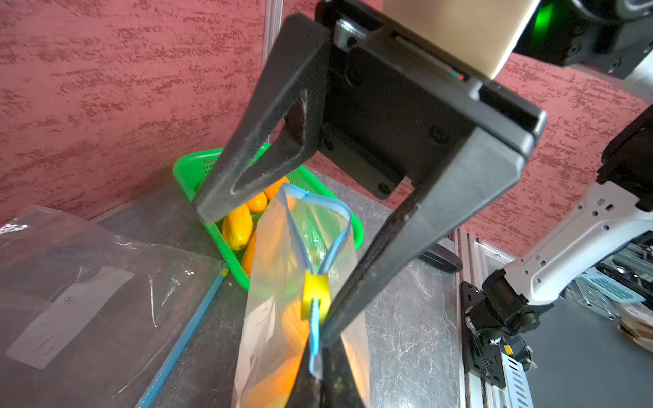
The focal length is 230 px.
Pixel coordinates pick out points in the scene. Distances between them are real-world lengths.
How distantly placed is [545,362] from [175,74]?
94.3 cm

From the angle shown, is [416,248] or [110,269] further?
[110,269]

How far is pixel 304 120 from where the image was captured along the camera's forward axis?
11.2 centimetres

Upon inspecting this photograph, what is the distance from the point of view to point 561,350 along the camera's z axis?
19.46 inches

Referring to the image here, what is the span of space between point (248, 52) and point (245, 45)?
0.071ft

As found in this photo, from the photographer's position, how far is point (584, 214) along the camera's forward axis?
300 mm

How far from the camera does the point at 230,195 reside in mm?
95

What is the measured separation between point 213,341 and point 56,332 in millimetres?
200

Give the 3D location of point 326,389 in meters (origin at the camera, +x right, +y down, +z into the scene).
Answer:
(0.001, 0.049, 0.064)

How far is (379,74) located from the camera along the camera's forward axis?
0.301 ft

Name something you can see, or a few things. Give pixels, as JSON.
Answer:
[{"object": "yellow slider", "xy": [315, 295]}, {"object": "blue zipper", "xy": [339, 226]}]

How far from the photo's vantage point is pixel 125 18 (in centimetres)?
36.8

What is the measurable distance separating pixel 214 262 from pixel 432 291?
1.549 feet

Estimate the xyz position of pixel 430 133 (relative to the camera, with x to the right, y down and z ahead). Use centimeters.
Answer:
(4.2, -2.6, 9.1)

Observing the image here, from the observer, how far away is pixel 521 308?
1.221 feet

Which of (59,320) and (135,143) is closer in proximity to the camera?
(59,320)

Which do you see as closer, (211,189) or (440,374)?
(211,189)

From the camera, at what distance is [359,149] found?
12.3 cm
